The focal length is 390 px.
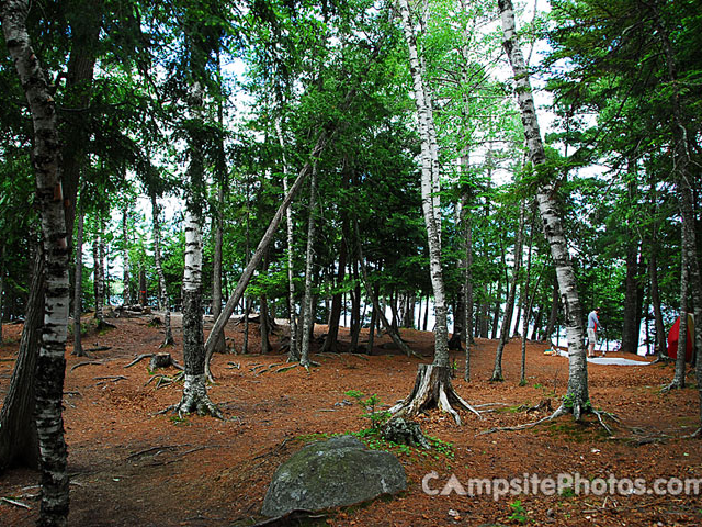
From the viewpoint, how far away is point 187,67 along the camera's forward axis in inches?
194

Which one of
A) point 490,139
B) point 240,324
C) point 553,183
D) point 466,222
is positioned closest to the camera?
point 553,183

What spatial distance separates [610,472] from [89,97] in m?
7.77

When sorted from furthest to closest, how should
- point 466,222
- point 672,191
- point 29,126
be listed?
point 466,222, point 672,191, point 29,126

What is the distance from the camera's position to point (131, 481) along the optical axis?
4.98 metres

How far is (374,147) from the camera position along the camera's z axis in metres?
14.0

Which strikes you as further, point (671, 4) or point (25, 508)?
point (671, 4)

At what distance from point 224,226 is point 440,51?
10.2 meters

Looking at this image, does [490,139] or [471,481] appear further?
[490,139]

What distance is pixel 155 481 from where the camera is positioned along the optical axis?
499 cm

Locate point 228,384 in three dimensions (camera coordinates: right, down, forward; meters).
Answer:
(-3.54, 3.50, 11.31)

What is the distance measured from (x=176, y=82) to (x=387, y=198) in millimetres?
11130

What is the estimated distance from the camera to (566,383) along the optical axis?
10.7 metres

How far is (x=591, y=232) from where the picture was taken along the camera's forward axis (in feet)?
26.6

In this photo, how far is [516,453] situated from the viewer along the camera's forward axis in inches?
205

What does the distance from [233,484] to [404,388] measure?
7.18 metres

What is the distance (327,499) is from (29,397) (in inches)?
156

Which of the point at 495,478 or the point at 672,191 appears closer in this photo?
the point at 495,478

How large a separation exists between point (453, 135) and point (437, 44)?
409cm

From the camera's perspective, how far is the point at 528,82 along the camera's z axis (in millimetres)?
6360

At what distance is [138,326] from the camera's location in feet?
67.1

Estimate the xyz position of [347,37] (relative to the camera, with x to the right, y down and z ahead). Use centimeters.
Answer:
(-13, -720, 1260)

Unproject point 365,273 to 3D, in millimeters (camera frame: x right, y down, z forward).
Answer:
(572, 411, 15568)
